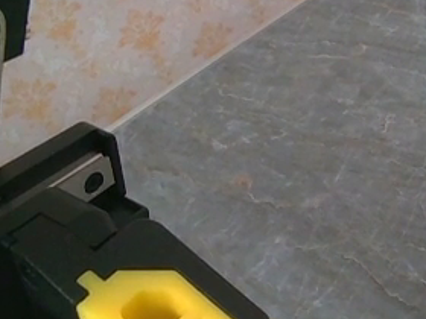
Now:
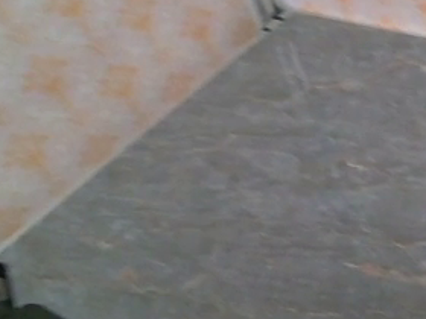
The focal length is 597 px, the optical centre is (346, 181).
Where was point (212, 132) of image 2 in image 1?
[340, 39]
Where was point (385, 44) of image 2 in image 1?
out of view
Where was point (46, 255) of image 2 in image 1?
[157, 146]
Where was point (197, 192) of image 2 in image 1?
[321, 102]
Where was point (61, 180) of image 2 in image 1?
[171, 67]
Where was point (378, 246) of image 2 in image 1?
out of view
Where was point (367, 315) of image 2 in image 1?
out of view
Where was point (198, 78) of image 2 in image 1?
out of view
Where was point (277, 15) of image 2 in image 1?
out of view
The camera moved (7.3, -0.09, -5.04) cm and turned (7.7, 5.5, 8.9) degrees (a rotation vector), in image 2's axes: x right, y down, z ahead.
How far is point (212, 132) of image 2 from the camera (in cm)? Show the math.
In image 1: (340, 39)
Lens distortion: small
With the camera's turn undone = (340, 39) rotated by (-7.7, -5.5, -8.9) degrees = (268, 128)
Parallax in x = 268 - 212 = 56 px
Pixels from centre = 268 - 346 = -78 px
Depth = (focal length × move right - pixels from centre × move ahead) / parallax = (597 × 7.3 - (-78) × (-5.04)) / 56 = (4358.1 - 393.12) / 56 = 3964.98 / 56 = 70.8 cm
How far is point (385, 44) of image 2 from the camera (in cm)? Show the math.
In image 1: out of view, so can't triangulate
Depth by eye ≈ 74.0 cm
